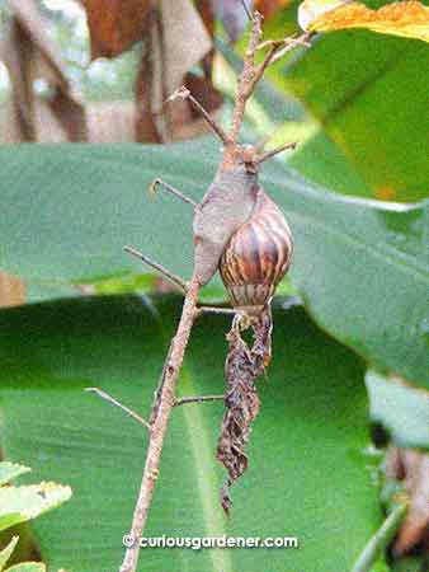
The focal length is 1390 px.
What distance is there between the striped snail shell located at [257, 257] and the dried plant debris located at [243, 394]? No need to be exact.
58 mm
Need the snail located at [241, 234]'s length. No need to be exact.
It measures roughly 71 mm.
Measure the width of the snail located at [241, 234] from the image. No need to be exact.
41 mm, roughly.
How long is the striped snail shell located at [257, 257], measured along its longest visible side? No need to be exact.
Roughly 48 mm.
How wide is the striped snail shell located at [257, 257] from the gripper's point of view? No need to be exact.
Probably around 28 mm.
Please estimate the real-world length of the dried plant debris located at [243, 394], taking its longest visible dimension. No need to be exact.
Somewhere around 89 mm.
